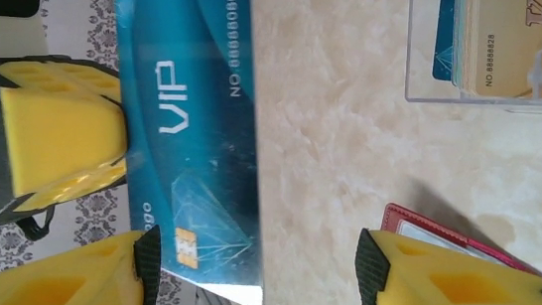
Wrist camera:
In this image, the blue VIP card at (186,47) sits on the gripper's left.
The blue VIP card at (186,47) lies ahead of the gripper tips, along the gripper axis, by 1 in.
